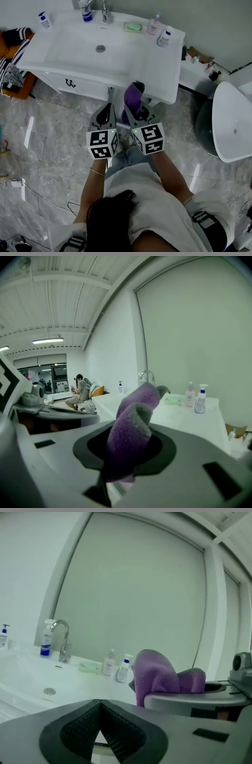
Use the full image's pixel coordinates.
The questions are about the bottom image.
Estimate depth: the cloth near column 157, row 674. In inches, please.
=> 5 inches
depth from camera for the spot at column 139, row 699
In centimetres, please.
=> 12 centimetres
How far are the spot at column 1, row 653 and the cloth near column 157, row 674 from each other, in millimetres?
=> 753 millimetres
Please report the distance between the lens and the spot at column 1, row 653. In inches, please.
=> 13 inches
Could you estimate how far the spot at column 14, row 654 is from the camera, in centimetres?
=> 41 centimetres
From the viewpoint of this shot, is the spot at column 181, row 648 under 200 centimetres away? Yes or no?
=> yes
